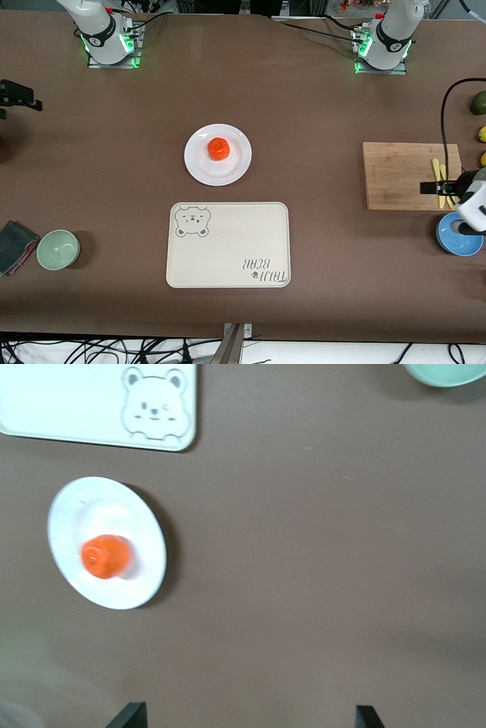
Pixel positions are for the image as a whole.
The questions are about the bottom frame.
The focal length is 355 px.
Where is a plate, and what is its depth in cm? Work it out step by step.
Pixel: (129, 586)
Edges: (75, 479), (138, 606)
Apparent span = √((138 − 75)² + (606 − 479)²) = 142 px
True span ≈ 22.8 cm
Depth = focal length × true span / apparent span = 355 × 22.8 / 142 = 57.0 cm
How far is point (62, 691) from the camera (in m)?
0.778
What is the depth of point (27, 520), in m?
0.659
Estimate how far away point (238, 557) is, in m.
0.572
